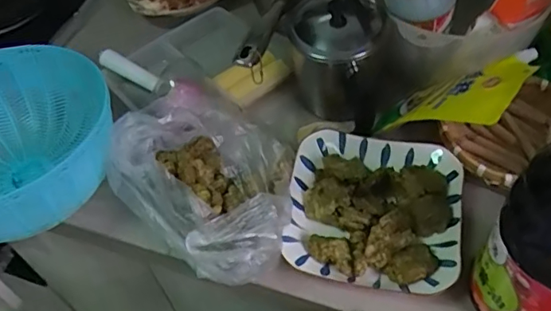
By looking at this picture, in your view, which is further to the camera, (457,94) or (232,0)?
(232,0)

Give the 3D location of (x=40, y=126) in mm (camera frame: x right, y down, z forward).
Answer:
(-304, -38, 686)

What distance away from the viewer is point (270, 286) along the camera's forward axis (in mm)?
541

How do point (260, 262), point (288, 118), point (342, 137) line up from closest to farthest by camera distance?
1. point (260, 262)
2. point (342, 137)
3. point (288, 118)

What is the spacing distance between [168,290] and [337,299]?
371 mm

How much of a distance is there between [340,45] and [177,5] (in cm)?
34.3

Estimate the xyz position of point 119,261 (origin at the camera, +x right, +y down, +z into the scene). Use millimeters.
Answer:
(-278, 187, 944)

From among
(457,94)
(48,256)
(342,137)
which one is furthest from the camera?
(48,256)

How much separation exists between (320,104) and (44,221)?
36.3cm

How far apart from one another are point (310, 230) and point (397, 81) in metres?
0.23

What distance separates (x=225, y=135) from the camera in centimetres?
57.8

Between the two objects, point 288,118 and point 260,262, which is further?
point 288,118

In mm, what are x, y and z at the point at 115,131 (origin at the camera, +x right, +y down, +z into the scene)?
(-173, -26, 577)

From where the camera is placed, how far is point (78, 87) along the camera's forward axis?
0.66m

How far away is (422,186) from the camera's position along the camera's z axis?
56.2cm

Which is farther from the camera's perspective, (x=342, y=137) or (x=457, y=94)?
(x=342, y=137)

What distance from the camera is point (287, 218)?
55.0 cm

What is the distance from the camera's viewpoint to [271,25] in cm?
66.5

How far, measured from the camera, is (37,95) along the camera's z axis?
68.5 centimetres

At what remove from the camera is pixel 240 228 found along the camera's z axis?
502 mm

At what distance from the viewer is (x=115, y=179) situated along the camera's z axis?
0.57 metres

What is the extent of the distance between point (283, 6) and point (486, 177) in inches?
13.07

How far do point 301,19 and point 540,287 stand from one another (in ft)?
1.32
